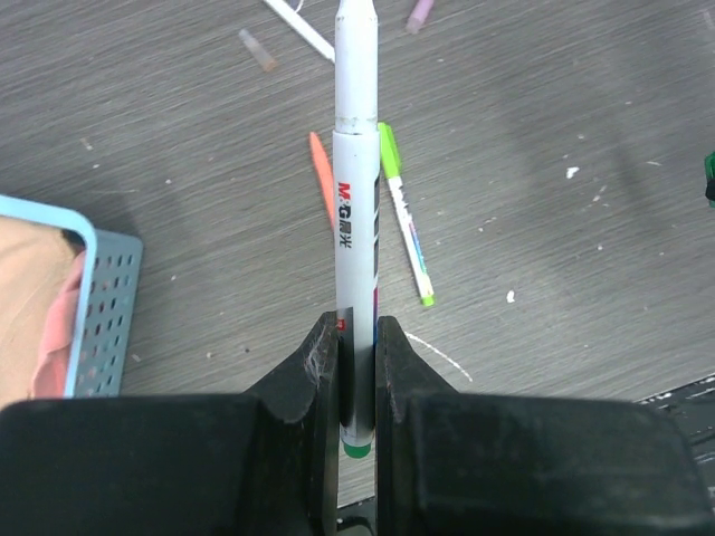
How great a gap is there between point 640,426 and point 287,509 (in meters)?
0.048

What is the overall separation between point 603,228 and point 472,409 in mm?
356

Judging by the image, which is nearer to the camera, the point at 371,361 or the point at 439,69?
the point at 371,361

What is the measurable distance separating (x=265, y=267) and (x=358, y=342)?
0.759 feet

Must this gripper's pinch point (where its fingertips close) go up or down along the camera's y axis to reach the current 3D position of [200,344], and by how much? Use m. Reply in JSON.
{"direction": "down", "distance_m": 0.041}

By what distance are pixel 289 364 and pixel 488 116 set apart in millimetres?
294

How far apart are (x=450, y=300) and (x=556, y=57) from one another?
7.94 inches

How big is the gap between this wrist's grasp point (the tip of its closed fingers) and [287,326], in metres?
0.197

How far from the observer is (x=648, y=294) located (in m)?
0.341

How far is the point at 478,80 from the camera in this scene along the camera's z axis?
32.9 cm

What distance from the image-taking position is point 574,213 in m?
0.336

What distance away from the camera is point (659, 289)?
13.42 inches

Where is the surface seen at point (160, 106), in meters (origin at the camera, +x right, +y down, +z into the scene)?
(-0.148, -0.122, 0.326)

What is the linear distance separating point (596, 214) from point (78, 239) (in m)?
0.366

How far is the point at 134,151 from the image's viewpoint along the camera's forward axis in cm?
32.7

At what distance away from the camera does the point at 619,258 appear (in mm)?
339

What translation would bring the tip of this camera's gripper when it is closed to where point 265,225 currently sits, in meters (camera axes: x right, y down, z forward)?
(-0.068, -0.051, 0.183)

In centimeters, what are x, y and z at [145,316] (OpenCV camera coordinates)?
(-16.3, 3.6, 33.5)

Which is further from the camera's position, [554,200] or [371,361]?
[554,200]

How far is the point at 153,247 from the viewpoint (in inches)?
13.07

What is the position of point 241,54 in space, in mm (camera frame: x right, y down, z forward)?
(-86, -161, 324)

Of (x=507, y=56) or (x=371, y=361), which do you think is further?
(x=507, y=56)

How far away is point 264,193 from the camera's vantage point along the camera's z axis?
0.331m

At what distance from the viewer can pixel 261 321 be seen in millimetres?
337

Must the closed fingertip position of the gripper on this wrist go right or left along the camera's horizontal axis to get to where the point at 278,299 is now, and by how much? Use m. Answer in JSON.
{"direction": "left", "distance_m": 0.058}
